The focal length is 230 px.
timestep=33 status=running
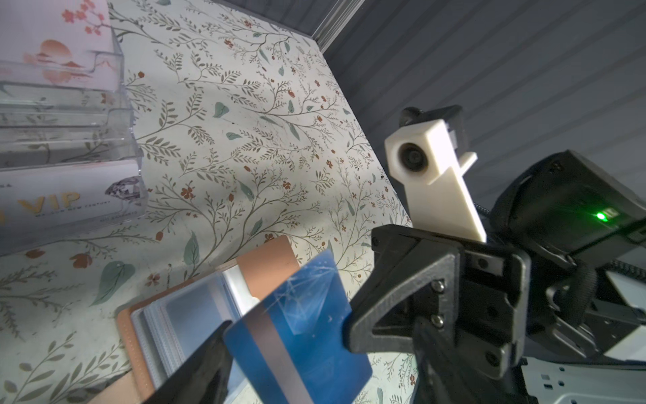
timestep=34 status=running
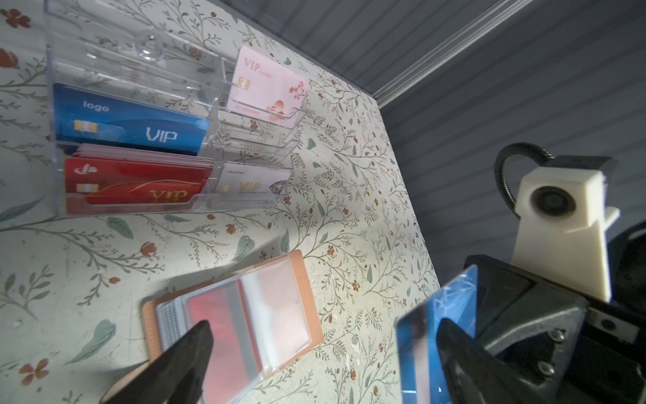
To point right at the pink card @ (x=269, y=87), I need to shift 5.4 centimeters to the left and 8.1 centimeters up.
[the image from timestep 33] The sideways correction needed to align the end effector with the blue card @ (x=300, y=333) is 0.9 centimeters to the left.
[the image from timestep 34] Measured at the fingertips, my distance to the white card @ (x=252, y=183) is 19.9 centimeters.
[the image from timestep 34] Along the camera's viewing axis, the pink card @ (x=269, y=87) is 24.3 centimeters out.
